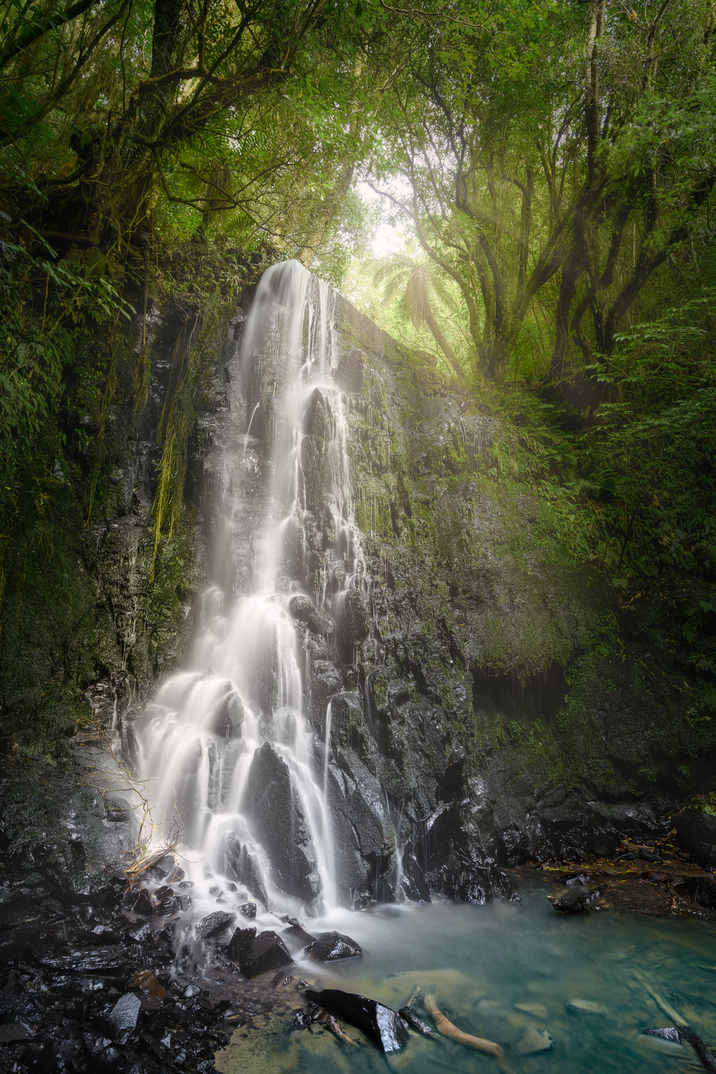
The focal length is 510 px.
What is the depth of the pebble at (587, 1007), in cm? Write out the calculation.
Opposite edges: (567, 1002), (608, 1011)
Physical span ≈ 35.0 cm
Span in the image = √((608 - 567)² + (1011 - 1002)²) = 42 px
Depth = focal length × physical span / span in the image = 510 × 35.0 / 42 = 425.0 cm
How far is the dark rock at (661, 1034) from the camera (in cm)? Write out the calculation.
Opposite edges: (643, 1029), (681, 1038)
Physical span ≈ 30.8 cm
Span in the image = √((681 - 643)² + (1038 - 1029)²) = 39 px
Depth = focal length × physical span / span in the image = 510 × 30.8 / 39 = 402.8 cm
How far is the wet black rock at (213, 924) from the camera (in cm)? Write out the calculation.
Opposite edges: (196, 934), (234, 914)
Physical span ≈ 38.0 cm
Span in the image = √((234 - 196)² + (934 - 914)²) = 43 px
Depth = focal length × physical span / span in the image = 510 × 38.0 / 43 = 450.7 cm
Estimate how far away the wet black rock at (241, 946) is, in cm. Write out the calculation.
Opposite edges: (252, 927), (234, 961)
Physical span ≈ 32.2 cm
Span in the image = √((252 - 234)² + (961 - 927)²) = 38 px
Depth = focal length × physical span / span in the image = 510 × 32.2 / 38 = 432.2 cm
